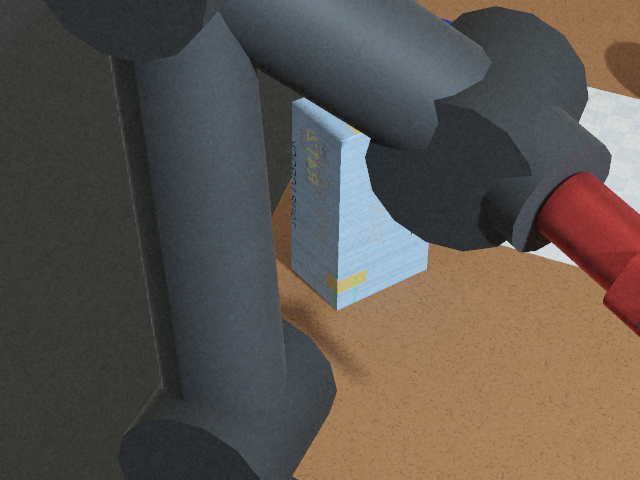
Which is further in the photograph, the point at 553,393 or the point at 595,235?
the point at 553,393

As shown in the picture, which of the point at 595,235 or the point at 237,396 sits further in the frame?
the point at 237,396

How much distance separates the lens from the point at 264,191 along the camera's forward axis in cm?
95.5

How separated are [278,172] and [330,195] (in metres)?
1.451

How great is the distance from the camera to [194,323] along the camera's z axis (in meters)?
0.976

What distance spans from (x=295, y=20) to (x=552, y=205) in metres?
0.184

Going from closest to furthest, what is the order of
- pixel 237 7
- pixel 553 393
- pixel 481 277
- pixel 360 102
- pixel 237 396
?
pixel 237 7 < pixel 360 102 < pixel 237 396 < pixel 553 393 < pixel 481 277

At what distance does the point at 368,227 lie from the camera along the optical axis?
1334mm

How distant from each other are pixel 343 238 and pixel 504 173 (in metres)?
0.393

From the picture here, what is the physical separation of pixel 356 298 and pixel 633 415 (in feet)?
0.798

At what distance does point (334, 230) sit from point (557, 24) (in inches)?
19.86

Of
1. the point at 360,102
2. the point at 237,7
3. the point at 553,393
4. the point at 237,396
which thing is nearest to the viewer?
the point at 237,7

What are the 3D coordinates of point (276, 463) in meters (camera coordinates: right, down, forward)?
(-0.026, 0.136, 1.026)

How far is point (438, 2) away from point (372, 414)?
0.610 m

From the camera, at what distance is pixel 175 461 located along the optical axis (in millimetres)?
1029

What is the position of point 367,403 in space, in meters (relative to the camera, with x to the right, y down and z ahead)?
(0.036, 0.124, 1.284)

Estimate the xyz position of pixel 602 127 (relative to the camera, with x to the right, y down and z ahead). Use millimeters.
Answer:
(263, -105, 1573)

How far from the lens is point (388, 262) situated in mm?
1372

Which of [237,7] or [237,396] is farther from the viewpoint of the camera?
[237,396]

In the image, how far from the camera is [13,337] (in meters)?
2.432

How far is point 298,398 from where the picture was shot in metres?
1.054

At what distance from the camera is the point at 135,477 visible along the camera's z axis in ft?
3.457

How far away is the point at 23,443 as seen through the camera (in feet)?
7.438
